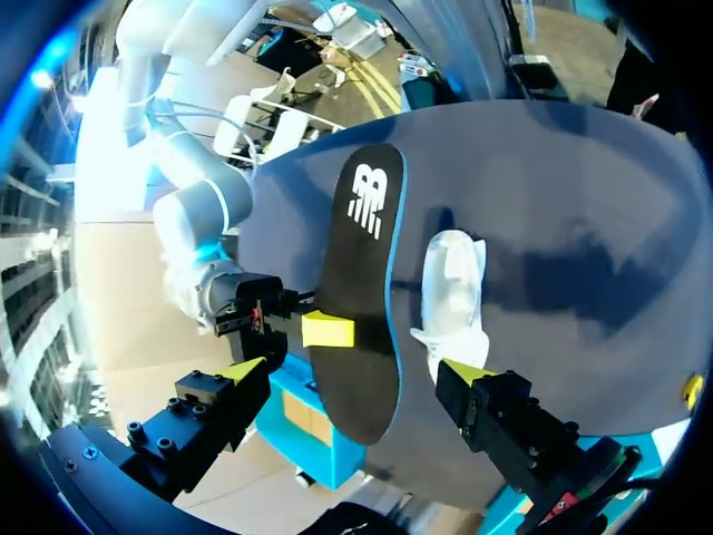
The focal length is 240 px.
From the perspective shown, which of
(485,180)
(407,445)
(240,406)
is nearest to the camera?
(240,406)

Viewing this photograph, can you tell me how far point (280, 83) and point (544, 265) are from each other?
1910mm

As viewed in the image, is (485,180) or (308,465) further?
(308,465)

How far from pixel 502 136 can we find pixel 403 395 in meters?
0.564

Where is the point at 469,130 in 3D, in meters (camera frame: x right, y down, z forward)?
(0.222, -0.273, 0.353)

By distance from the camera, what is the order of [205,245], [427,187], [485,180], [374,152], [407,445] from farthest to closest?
[407,445], [427,187], [485,180], [205,245], [374,152]

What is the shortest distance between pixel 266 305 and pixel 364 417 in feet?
0.443

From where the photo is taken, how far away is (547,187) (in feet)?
0.913

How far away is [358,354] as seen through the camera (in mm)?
174

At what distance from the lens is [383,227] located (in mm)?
158

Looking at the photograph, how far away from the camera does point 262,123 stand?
1.698 m

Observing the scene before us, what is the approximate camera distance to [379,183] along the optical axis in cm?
16.2

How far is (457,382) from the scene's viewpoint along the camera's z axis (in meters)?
0.081

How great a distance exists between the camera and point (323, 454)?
572 millimetres

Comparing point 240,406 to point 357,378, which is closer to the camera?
point 240,406

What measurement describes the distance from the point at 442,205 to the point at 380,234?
0.300m

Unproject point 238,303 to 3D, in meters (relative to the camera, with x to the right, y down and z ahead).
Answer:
(-0.106, 0.028, 0.197)

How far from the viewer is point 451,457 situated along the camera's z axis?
0.381 meters

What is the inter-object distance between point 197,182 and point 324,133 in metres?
1.606

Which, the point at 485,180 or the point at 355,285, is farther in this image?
the point at 485,180

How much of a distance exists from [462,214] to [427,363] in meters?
0.294

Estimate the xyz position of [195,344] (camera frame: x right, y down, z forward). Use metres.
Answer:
(-1.727, 0.781, 2.058)

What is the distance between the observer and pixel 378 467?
19.83 inches
